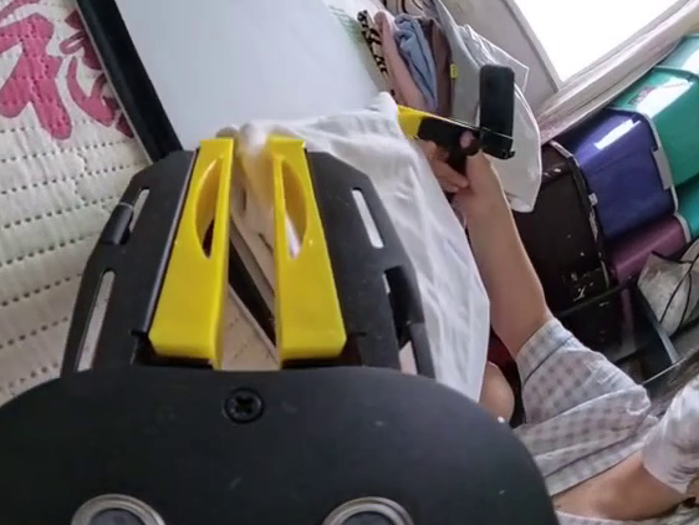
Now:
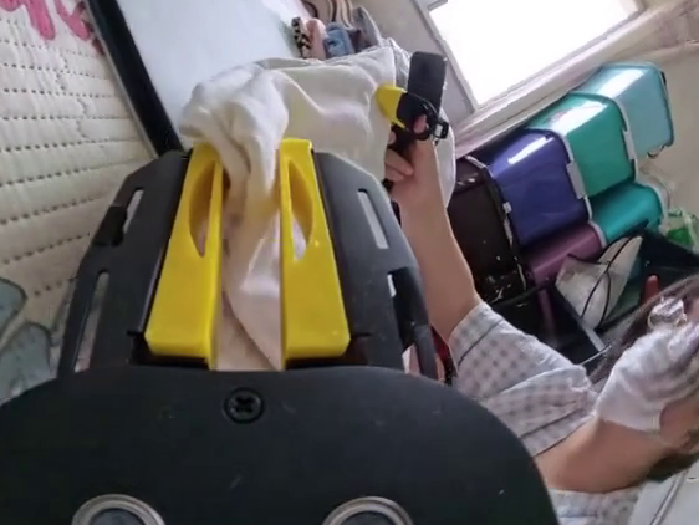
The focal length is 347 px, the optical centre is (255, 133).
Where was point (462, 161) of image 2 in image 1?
[546, 147]
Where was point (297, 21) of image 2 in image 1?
[364, 14]
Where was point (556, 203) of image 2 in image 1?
[643, 192]
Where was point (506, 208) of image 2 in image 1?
[592, 199]
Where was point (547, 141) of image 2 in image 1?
[634, 124]
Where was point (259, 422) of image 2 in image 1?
on the gripper
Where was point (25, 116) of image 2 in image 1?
[42, 249]
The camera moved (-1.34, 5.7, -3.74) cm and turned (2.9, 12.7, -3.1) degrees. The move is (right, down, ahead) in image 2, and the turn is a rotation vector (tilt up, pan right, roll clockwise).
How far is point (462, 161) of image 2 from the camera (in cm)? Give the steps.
In image 1: (546, 147)
Lens distortion: too large to triangulate
Depth ≈ 147.7 cm
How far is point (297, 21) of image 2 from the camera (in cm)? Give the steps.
In image 1: (364, 14)
Lens distortion: too large to triangulate
Depth ≈ 86.0 cm
